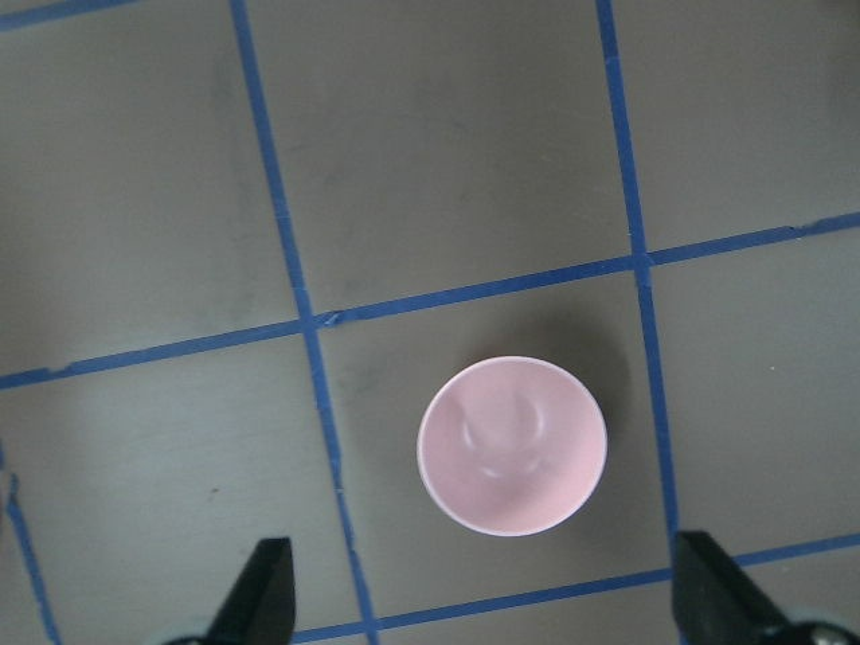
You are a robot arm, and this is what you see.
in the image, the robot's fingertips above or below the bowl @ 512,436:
below
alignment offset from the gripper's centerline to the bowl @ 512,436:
right 4.3 centimetres; down 5.1 centimetres
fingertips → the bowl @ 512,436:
29.0 centimetres
